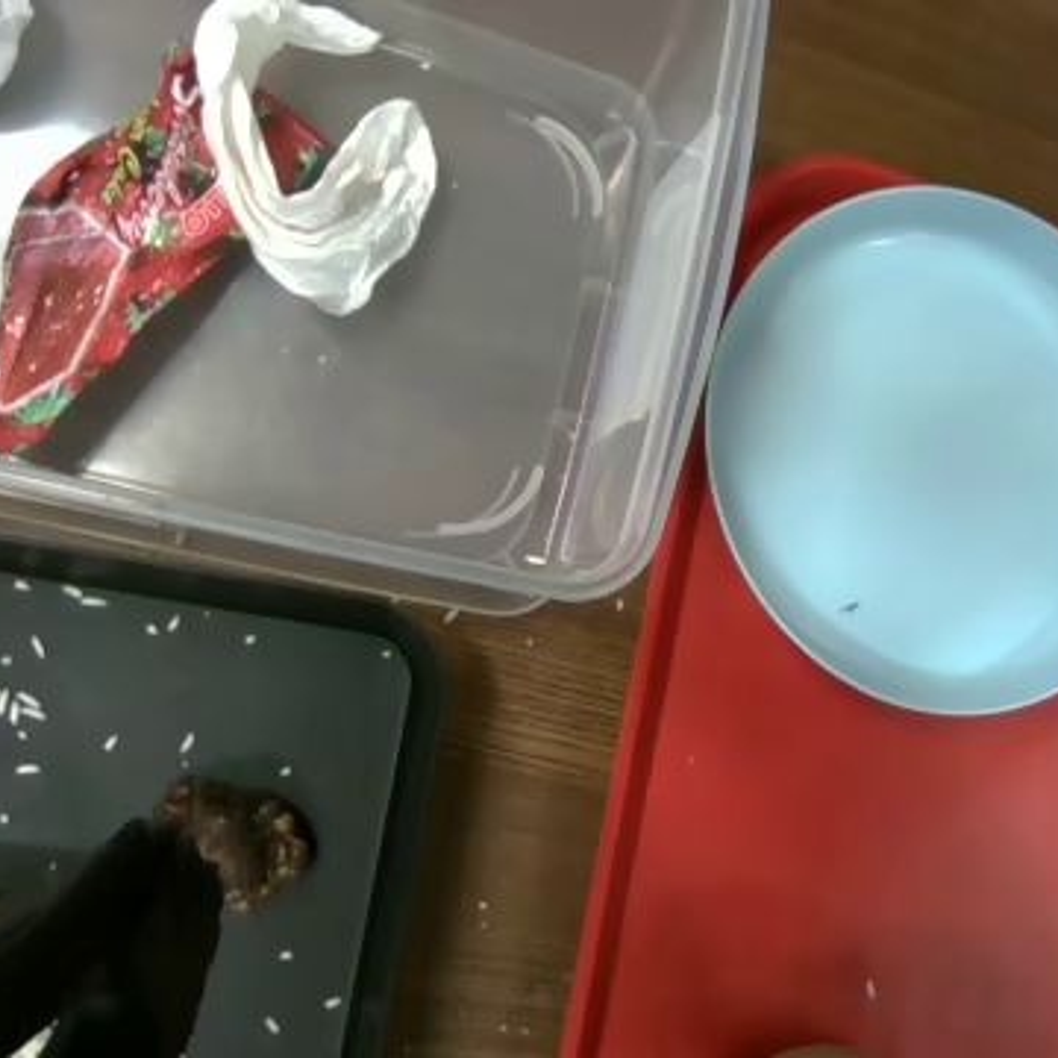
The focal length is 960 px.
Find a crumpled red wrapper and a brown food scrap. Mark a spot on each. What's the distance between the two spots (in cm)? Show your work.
Crumpled red wrapper: pixel (98, 248), depth ≈ 26.9 cm
Brown food scrap: pixel (245, 839), depth ≈ 26.4 cm
Difference across the image ≈ 17.2 cm
Depth difference = 26.9 - 26.4 = 0.5 cm
Distance = sqrt(difference across the image^2 + depth difference^2) = sqrt(17.2^2 + 0.5^2) = 17.2 cm
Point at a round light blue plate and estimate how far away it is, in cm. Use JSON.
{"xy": [941, 451], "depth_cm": 34.8}
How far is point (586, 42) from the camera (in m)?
0.330
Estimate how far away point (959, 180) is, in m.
0.369
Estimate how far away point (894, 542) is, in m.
0.339
